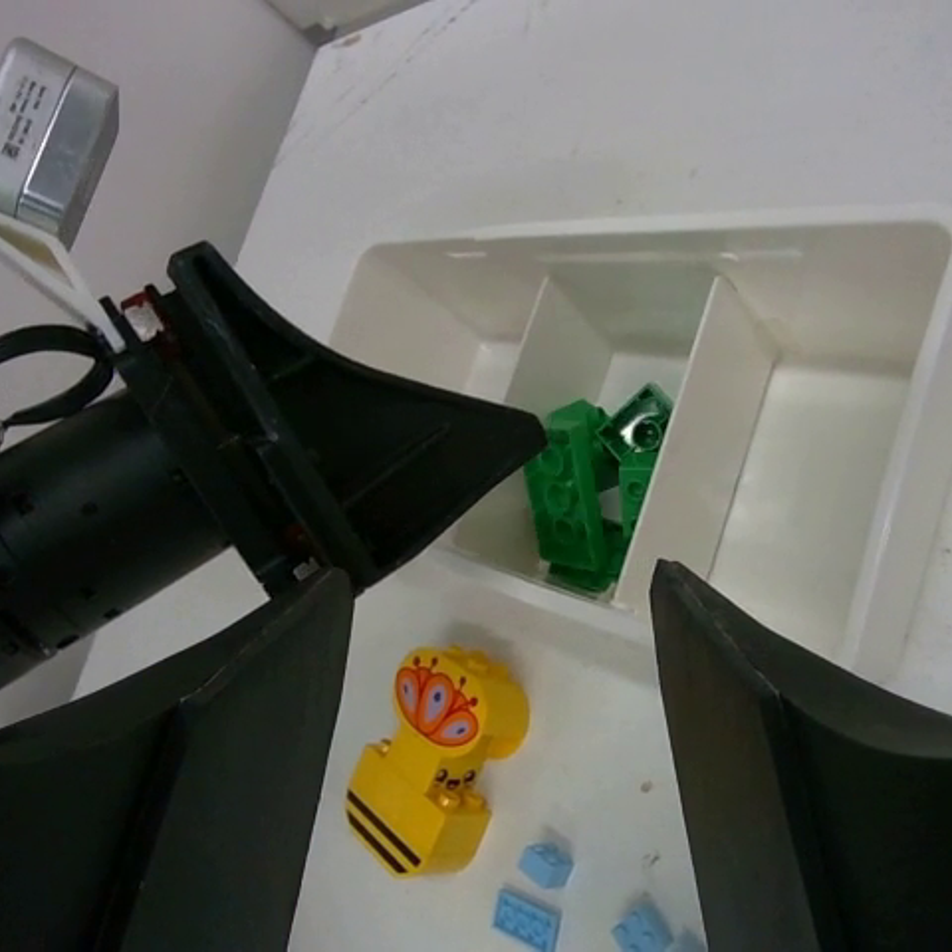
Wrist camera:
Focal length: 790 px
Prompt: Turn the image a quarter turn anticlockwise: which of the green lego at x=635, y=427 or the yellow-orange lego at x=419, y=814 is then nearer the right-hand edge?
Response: The yellow-orange lego.

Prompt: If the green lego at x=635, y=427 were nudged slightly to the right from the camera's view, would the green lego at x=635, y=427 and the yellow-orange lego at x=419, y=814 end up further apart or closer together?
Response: Further apart.

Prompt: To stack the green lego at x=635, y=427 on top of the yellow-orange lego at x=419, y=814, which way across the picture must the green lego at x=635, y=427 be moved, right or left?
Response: Left.

